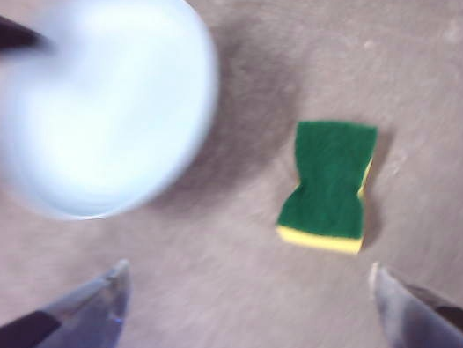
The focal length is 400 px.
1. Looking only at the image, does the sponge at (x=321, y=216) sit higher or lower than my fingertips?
higher
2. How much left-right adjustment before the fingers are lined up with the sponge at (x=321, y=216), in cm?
right: 5.4
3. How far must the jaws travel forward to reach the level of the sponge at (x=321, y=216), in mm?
168
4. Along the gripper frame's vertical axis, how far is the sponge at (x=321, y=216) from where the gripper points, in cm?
down: 5.3
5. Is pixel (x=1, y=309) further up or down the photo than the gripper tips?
down
